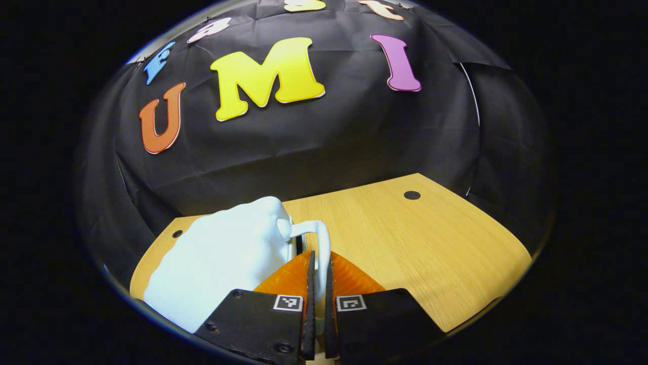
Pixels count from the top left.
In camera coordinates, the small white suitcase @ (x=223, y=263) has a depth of 0.12 meters.
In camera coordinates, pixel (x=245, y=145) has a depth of 0.42 meters.
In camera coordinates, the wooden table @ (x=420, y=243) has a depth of 0.26 meters.
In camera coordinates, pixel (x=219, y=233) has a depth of 0.16 meters.
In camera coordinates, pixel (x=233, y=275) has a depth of 0.11 meters.
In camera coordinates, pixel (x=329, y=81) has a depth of 0.37 meters.
